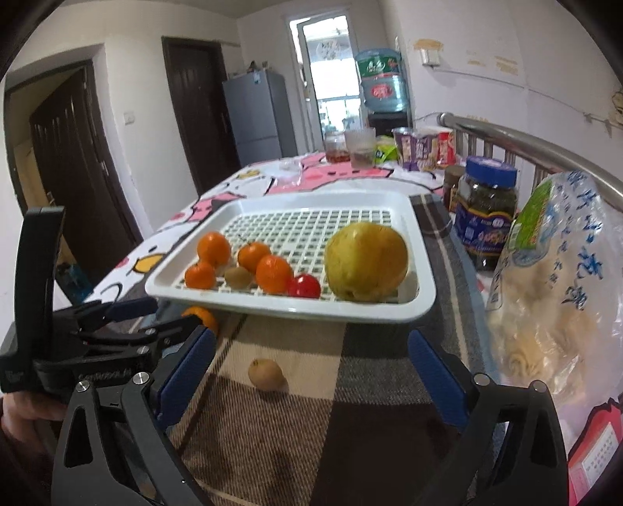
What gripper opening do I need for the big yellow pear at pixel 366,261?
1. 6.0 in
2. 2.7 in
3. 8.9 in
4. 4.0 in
2

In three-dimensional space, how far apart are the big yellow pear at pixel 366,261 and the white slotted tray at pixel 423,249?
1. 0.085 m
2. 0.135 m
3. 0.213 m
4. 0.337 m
1

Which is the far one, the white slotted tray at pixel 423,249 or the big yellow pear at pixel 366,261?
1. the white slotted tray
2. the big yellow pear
1

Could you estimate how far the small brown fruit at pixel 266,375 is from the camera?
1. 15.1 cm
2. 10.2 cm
1

